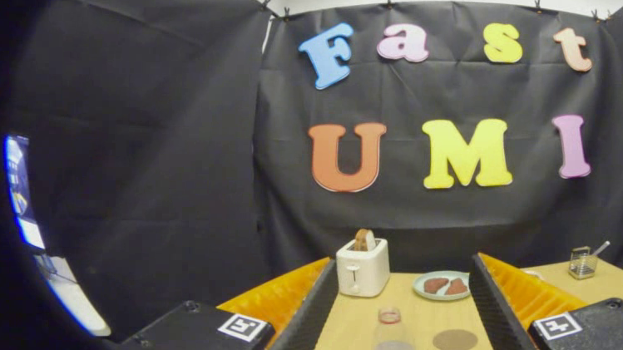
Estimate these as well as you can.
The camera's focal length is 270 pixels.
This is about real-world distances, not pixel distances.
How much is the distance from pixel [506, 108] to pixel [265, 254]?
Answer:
1.280m.
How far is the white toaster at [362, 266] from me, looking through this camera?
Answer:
0.745m.
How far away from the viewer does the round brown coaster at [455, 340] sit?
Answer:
0.424m.
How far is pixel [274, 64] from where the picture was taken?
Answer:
1.196m.
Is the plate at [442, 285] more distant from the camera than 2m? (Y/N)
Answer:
N.
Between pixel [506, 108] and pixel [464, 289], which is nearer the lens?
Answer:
Pixel [464, 289].
